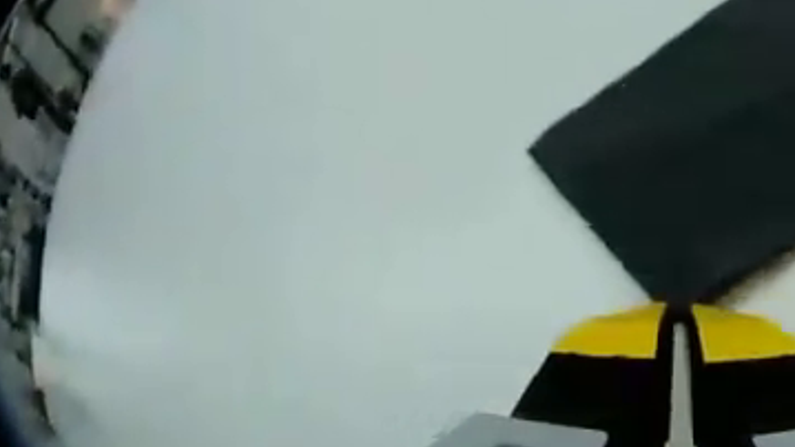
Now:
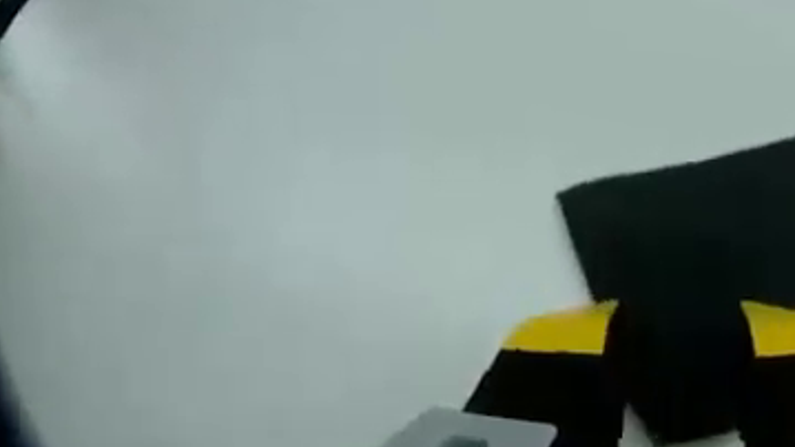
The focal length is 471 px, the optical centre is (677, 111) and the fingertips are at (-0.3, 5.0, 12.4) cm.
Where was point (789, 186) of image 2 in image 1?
[722, 57]
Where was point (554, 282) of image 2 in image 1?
[558, 236]
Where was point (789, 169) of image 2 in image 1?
[717, 41]
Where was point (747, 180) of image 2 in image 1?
[683, 66]
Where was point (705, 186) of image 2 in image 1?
[648, 87]
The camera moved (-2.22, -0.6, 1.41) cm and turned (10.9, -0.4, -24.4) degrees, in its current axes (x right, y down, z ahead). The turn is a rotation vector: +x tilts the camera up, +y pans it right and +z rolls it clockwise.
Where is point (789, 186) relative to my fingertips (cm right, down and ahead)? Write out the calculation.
In image 1: (722, 57)
Lens distortion: small
With the camera's turn undone = (722, 57) rotated by (-10.9, 0.4, 24.4) degrees = (725, 168)
Shift in x = 725 - 789 = -64 px
Pixels from centre = 725 - 677 = 48 px
Depth = (focal length · move right - pixels from centre · move ahead) / shift = (471 · (-2.22) - 48 · 1.41) / (-64) = (-1045.62 - 67.68) / (-64) = -1113.3 / (-64) = 17.4 cm
Right of the camera ≈ 4.3 cm
Down from the camera ≈ 2.9 cm
From the fingertips = (right, down, depth) - fingertips = (4.3, 2.9, 17.4) - (-0.3, 5.0, 12.4) = (4.6, -2.1, 5.0) cm
Between the fingers? no
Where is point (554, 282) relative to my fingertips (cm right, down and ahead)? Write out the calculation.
In image 1: (558, 236)
Lens distortion: small
With the camera's turn undone = (558, 236) rotated by (-10.9, 0.4, 24.4) degrees = (492, 270)
Shift in x = 492 - 554 = -62 px
Pixels from centre = 492 - 677 = -185 px
Depth = (focal length · move right - pixels from centre · move ahead) / shift = (471 · (-2.22) - (-185) · 1.41) / (-62) = (-1045.62 - (-260.85)) / (-62) = -784.77 / (-62) = 12.7 cm
Right of the camera ≈ -3.5 cm
Down from the camera ≈ 4.9 cm
From the fingertips = (right, down, depth) - fingertips = (-3.5, 4.9, 12.7) - (-0.3, 5.0, 12.4) = (-3.2, -0.1, 0.3) cm
Between the fingers? maybe
